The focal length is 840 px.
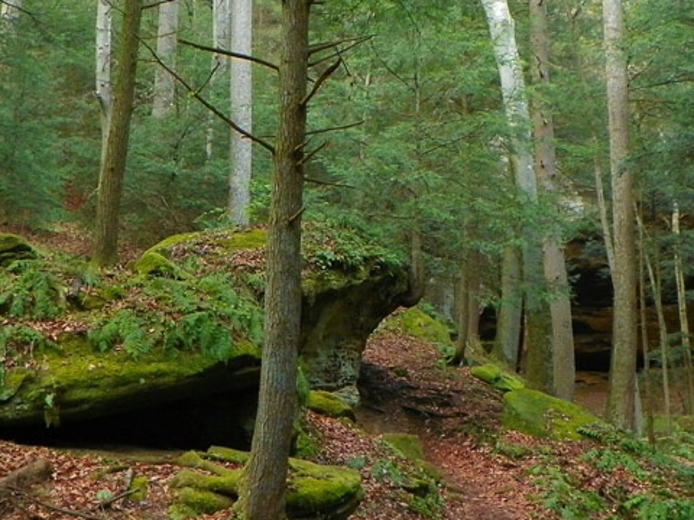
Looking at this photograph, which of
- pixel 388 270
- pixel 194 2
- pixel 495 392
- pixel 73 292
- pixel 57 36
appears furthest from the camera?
pixel 194 2

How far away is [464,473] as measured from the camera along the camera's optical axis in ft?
35.4

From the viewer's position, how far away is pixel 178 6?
21932 mm

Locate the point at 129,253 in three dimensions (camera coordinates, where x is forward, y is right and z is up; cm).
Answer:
(1588, -401, 14)

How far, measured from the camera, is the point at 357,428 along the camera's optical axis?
1020cm

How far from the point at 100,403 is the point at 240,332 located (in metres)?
1.33

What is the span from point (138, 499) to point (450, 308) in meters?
19.6

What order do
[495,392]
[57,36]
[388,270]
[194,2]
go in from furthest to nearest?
[194,2], [57,36], [495,392], [388,270]

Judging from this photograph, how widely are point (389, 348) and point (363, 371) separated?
2.02 m

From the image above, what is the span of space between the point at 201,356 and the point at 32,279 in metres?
1.71

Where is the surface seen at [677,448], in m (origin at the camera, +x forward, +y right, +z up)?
(13.71, 5.46, -3.11)

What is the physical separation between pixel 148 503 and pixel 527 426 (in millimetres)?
6913

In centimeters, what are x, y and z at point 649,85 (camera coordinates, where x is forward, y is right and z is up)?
(1410, 529, 303)

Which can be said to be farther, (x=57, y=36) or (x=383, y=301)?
(x=57, y=36)

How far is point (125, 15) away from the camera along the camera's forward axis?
26.8 ft

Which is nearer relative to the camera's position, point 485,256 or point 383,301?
point 383,301

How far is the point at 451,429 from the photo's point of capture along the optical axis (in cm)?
1203

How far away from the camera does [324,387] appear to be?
36.5ft

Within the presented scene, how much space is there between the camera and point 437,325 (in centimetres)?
1885

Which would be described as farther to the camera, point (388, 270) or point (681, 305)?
point (681, 305)

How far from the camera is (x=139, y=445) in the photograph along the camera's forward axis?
24.6ft

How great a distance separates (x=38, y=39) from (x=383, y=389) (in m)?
10.0

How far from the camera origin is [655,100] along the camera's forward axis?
651 inches
